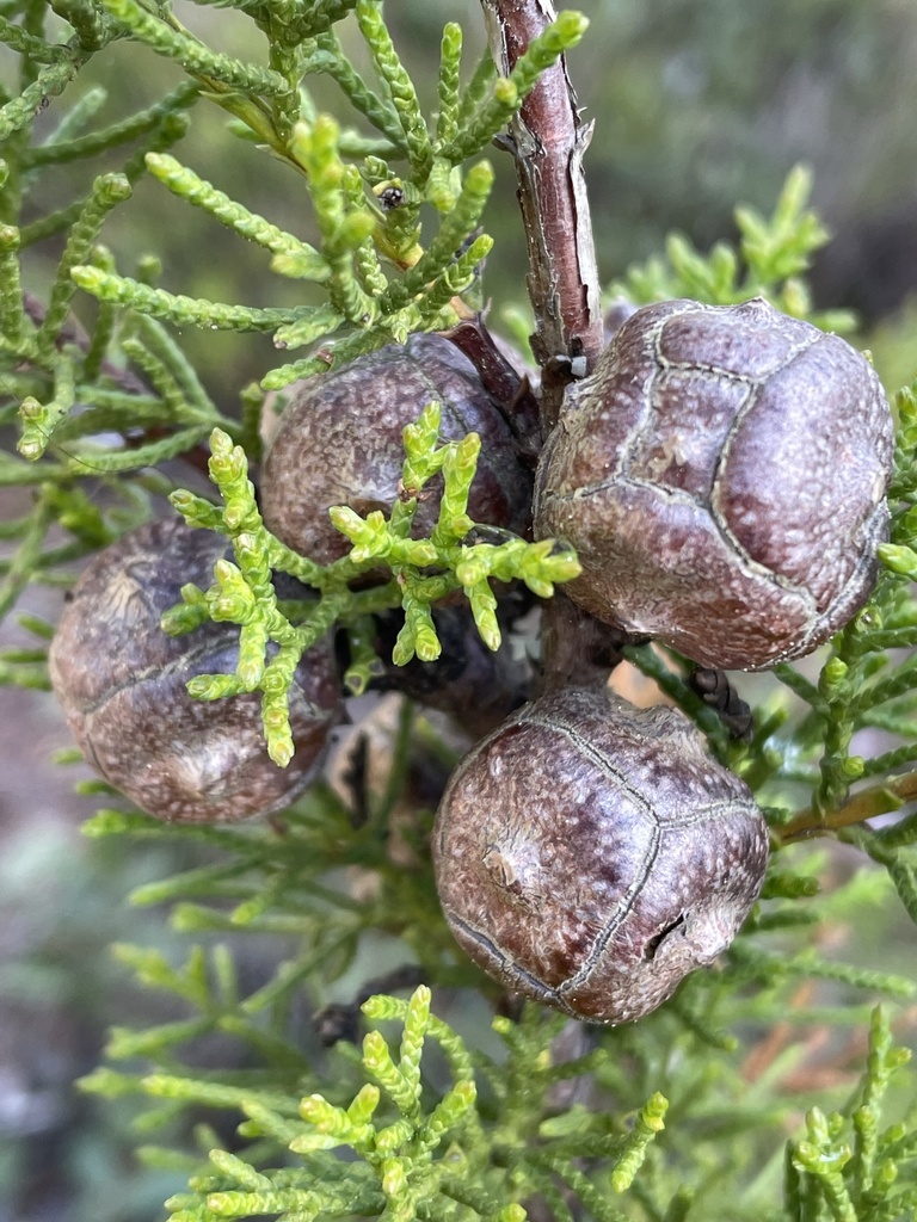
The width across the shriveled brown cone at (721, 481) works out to 23 mm.
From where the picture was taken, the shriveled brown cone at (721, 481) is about 81 mm away.
